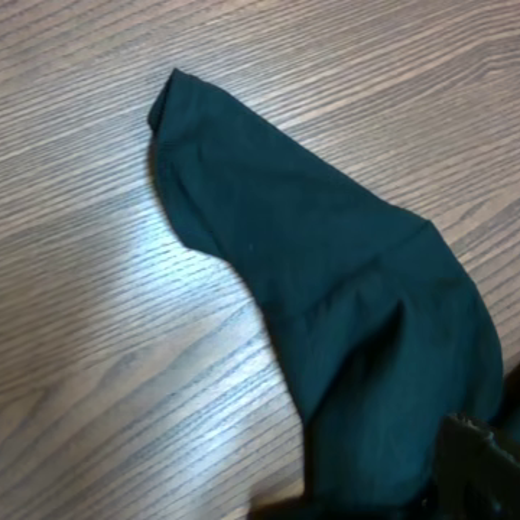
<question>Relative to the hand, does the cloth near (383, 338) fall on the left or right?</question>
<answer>right</answer>
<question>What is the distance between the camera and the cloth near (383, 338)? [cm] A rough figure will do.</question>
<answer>28 cm</answer>
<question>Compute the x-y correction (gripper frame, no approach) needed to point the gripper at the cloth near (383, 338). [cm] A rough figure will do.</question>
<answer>10 cm to the right / 9 cm down</answer>
